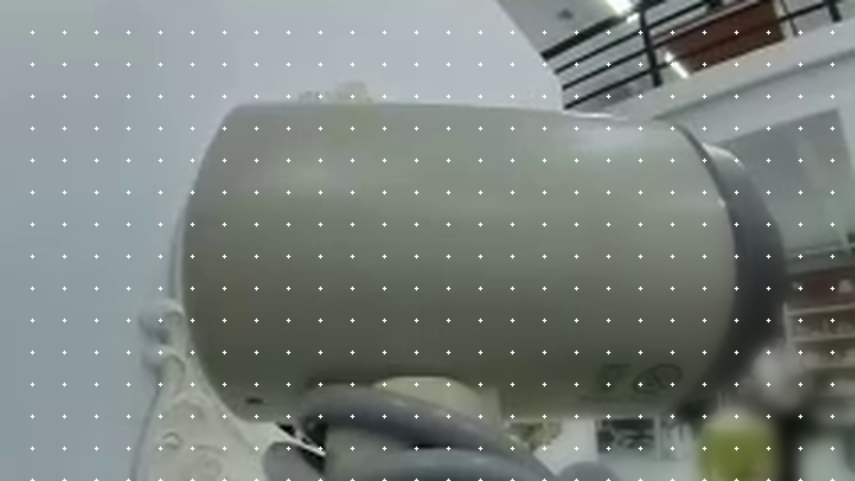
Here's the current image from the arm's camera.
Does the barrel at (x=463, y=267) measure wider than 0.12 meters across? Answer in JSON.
{"answer": false}
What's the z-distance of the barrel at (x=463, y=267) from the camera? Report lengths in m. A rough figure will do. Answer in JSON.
{"answer_m": 0.08}
